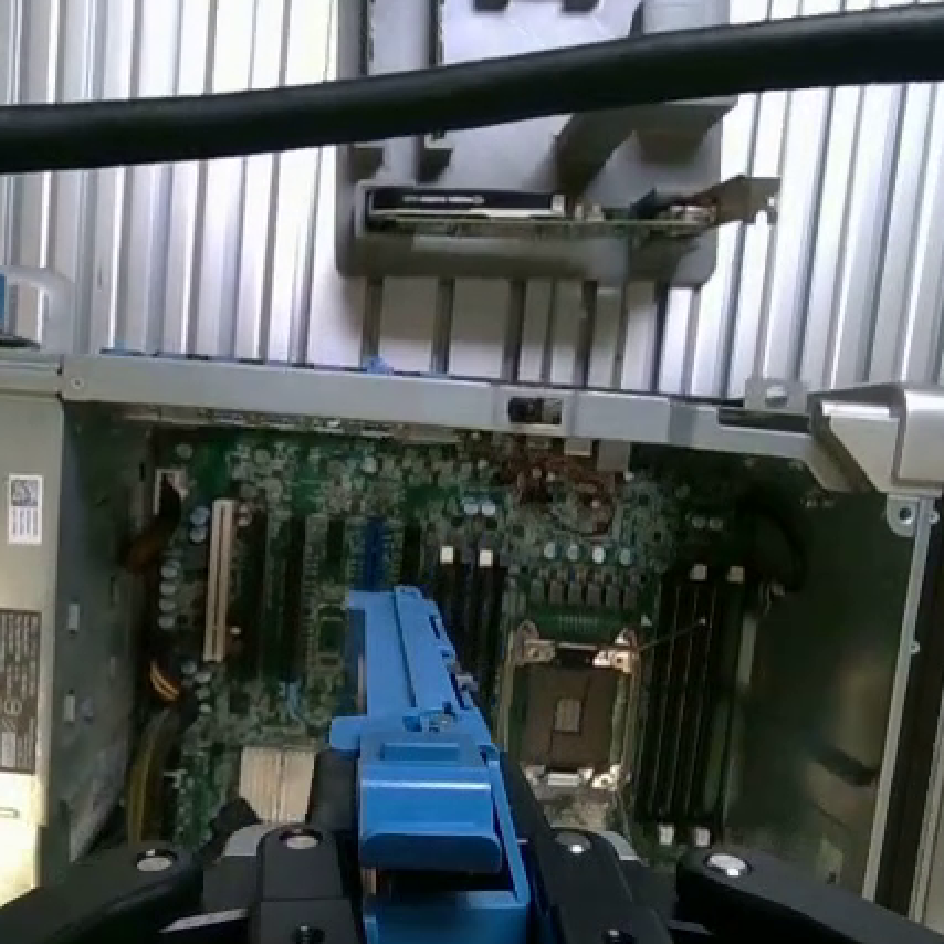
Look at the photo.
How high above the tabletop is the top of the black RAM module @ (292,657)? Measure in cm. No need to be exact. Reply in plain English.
The top of the black RAM module @ (292,657) is 3 centimeters above the tabletop.

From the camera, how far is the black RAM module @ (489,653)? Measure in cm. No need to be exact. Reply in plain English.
The camera is separated from the black RAM module @ (489,653) by 48 centimeters.

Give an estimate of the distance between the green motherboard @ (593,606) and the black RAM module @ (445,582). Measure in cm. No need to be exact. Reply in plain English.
The black RAM module @ (445,582) lies at a distance from the green motherboard @ (593,606) of about 8 centimeters.

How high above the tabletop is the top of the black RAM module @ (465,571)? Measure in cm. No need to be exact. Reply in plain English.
Measured up from the tabletop, the highest point of the black RAM module @ (465,571) is at 3 centimeters.

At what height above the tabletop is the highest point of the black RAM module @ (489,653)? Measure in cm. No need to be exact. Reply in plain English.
The top of the black RAM module @ (489,653) is 2 centimeters above the tabletop.

